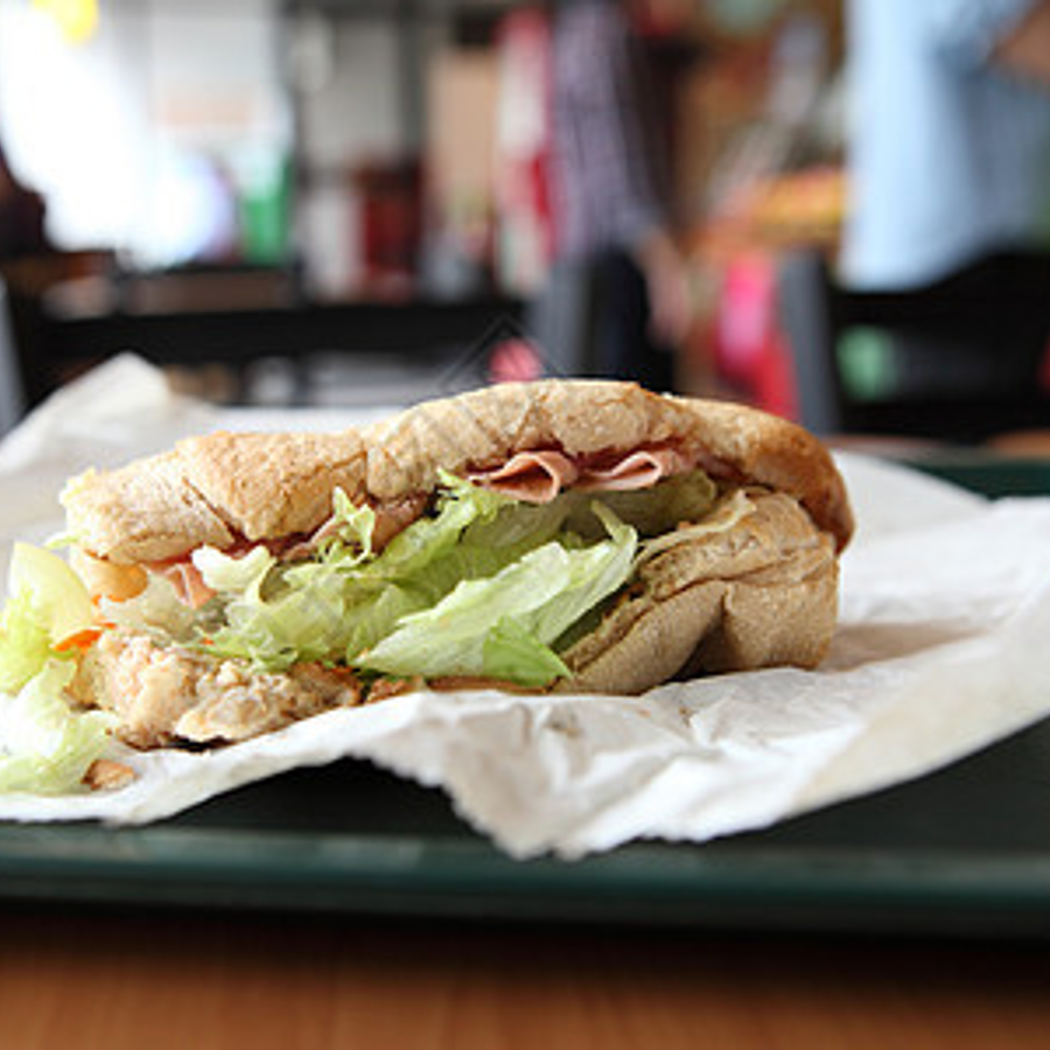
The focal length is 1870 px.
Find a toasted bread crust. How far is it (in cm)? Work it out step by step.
Location: (421, 453)
Opposite edges: (64, 502), (806, 432)
Size in pixels = √((806 − 64)² + (502 − 432)²) = 745 px
Real size ≈ 14.3 cm
Distance = focal length × real size / size in pixels = 1870 × 14.3 / 745 = 35.9 cm
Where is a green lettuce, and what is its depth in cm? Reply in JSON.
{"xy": [1, 736], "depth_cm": 34.6}
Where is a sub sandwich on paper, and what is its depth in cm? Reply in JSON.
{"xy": [428, 565], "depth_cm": 36.4}
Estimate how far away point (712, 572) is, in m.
0.368
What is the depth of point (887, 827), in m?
0.289
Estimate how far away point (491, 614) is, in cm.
34.8
